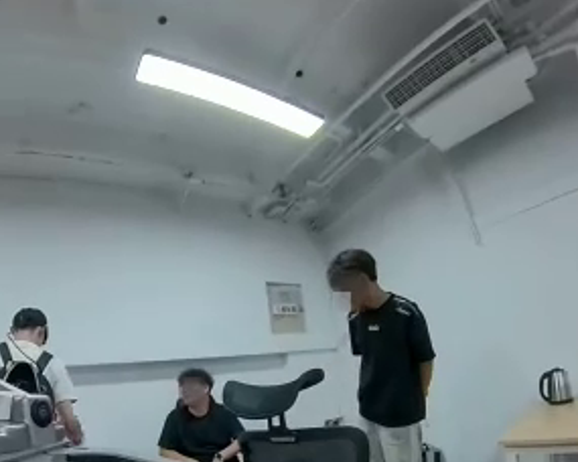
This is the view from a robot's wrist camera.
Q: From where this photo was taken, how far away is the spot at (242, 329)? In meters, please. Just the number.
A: 2.891
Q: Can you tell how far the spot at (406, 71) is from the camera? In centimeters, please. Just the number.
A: 222.7
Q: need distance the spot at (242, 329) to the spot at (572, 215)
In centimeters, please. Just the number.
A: 300.1
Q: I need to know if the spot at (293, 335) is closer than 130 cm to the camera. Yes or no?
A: no
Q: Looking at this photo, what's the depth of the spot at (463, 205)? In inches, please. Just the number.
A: 102.0
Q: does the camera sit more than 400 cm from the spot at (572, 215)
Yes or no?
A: no
